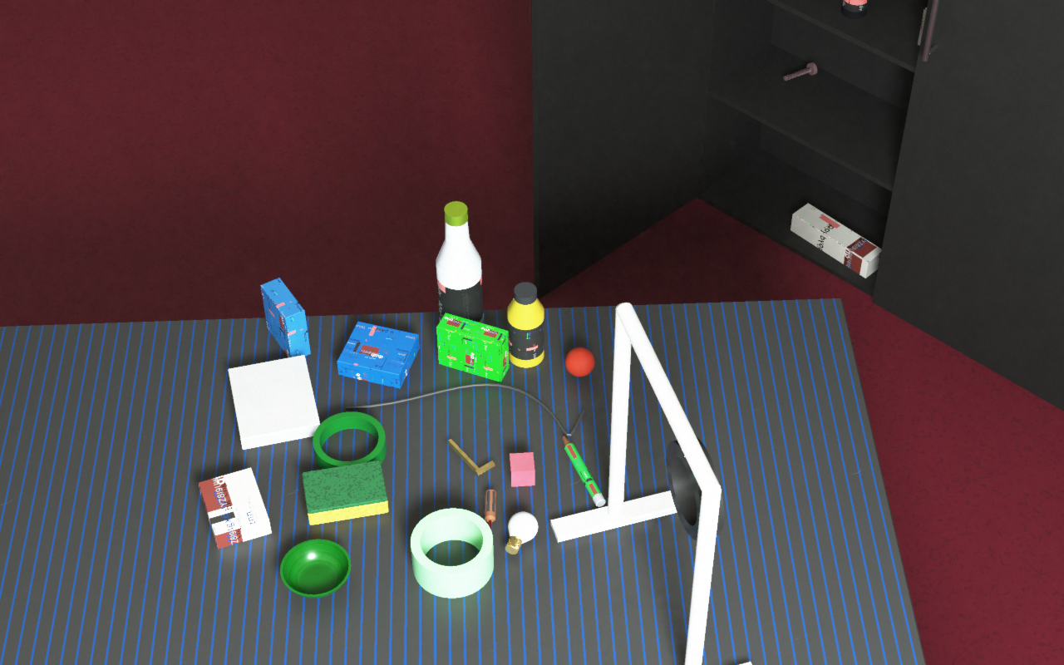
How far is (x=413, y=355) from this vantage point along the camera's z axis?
2384 millimetres

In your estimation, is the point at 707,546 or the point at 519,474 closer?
the point at 707,546

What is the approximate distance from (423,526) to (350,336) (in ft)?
1.180

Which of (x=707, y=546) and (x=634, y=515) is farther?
(x=634, y=515)

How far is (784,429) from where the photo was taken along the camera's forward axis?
2.301 m

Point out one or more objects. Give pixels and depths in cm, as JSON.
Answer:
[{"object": "bottle", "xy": [459, 268], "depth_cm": 230.1}, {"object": "cube", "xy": [522, 469], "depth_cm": 221.9}]

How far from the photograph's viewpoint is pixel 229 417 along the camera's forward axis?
232.2 cm

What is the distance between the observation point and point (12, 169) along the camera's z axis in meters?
3.632

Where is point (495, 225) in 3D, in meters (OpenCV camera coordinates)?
(-0.074, -0.213, 3.502)

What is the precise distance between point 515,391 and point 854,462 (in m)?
0.454

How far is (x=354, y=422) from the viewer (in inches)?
90.48

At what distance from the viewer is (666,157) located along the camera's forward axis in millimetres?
3390

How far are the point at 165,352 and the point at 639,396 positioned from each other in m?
0.650

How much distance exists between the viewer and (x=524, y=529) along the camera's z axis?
7.058ft

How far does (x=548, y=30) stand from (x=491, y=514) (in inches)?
40.78

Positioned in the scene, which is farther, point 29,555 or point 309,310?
point 309,310

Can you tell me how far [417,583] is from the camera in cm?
213.5

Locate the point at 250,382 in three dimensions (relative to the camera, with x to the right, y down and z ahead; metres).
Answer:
(-0.374, 0.067, 2.335)
